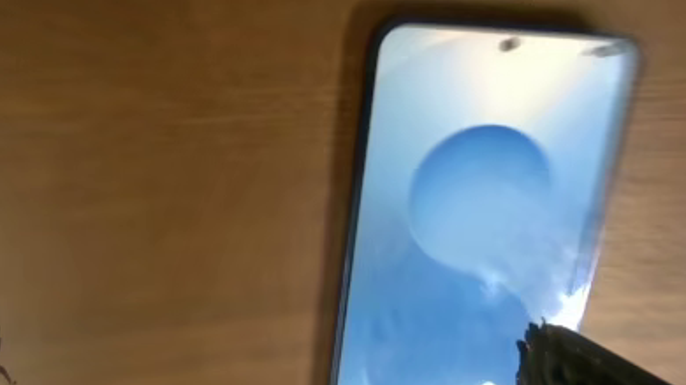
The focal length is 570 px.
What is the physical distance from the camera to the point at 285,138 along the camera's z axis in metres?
0.169

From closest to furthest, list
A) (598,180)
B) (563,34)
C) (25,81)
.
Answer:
1. (25,81)
2. (563,34)
3. (598,180)

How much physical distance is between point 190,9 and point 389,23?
0.185 ft

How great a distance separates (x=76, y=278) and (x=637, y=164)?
7.19 inches

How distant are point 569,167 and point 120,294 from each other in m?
0.144

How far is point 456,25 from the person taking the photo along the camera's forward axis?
0.163 meters

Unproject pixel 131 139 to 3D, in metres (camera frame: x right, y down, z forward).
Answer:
(-0.062, -0.015, 0.160)

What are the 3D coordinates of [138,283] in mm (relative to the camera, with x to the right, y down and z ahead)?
(-65, 29, 175)

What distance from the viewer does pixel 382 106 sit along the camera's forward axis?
6.49 inches

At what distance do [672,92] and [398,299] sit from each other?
108 millimetres

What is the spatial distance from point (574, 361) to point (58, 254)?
14.2 cm

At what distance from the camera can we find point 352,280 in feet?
0.603

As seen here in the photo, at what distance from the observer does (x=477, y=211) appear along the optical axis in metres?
0.182

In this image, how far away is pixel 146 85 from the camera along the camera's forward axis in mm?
155

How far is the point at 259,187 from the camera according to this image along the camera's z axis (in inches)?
6.81

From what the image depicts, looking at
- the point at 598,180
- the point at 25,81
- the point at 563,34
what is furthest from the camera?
the point at 598,180

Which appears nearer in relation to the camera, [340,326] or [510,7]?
[510,7]

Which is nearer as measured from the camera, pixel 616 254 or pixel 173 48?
pixel 173 48

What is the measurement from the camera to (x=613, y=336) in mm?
219

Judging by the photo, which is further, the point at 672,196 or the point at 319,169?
the point at 672,196

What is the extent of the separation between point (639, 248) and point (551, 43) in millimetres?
84

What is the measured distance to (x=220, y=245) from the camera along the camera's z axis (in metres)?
0.177

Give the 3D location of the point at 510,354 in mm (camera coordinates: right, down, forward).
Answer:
(55, 54, 205)
